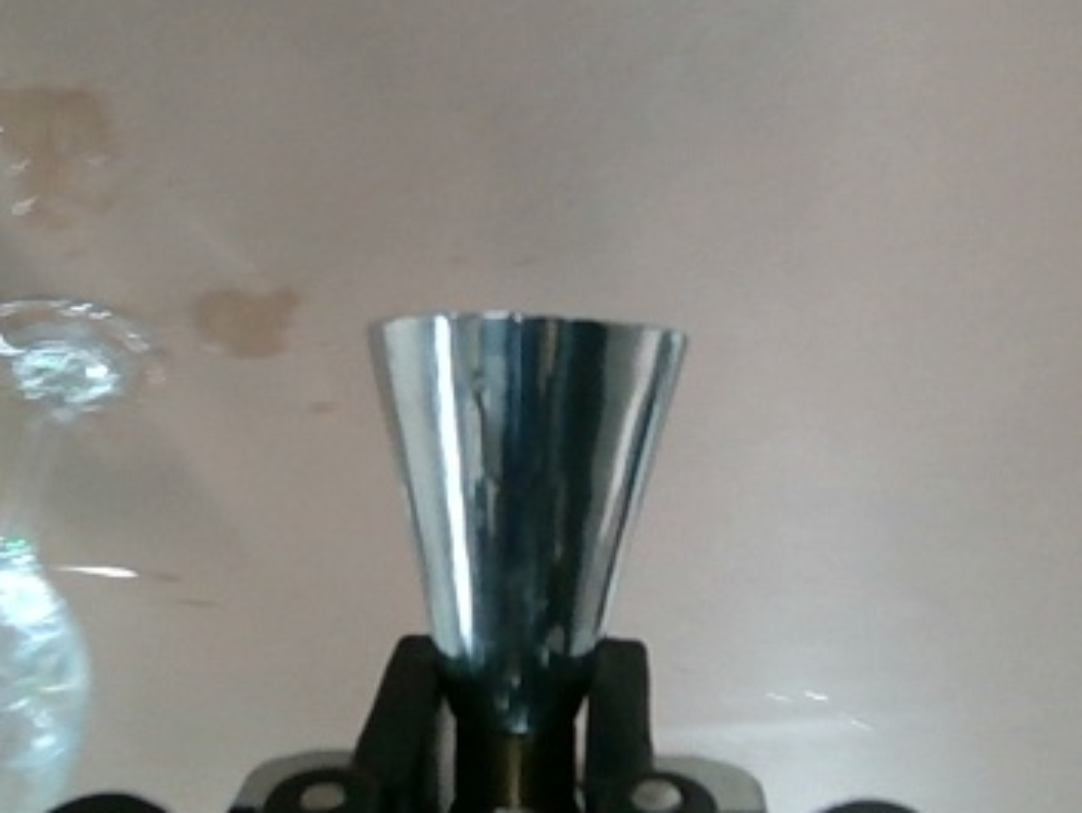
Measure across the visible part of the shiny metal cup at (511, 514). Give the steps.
Actual span ≈ 4.9 cm
Edge pixels: (492, 729), (530, 317)
Apparent span = √((530 - 492)² + (729 - 317)²) = 414 px
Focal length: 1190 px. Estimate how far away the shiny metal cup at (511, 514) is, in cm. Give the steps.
Distance from the camera = focal length × actual span / apparent span = 1190 × 4.9 / 414 = 14.1 cm
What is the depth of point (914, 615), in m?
0.638
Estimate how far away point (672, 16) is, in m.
0.344
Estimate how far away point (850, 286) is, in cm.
43.6
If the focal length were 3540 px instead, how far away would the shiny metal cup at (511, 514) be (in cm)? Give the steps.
Distance from the camera = focal length × actual span / apparent span = 3540 × 4.9 / 414 = 41.9 cm
